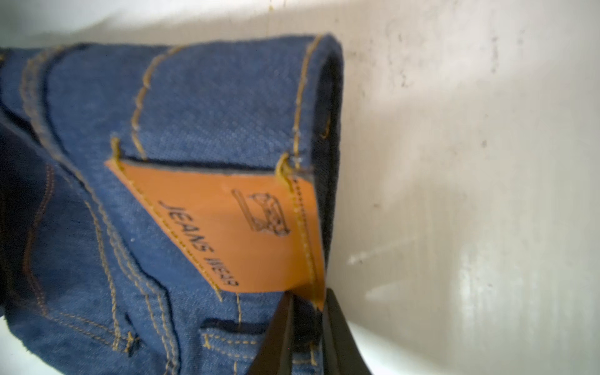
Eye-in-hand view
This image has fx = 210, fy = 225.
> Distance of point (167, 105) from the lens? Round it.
6 cm, roughly.
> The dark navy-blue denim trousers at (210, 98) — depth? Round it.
I'd say 6 cm.
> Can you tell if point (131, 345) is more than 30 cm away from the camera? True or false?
false
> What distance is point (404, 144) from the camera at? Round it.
7 cm.
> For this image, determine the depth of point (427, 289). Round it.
I'd say 8 cm.
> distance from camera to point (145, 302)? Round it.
About 11 cm.
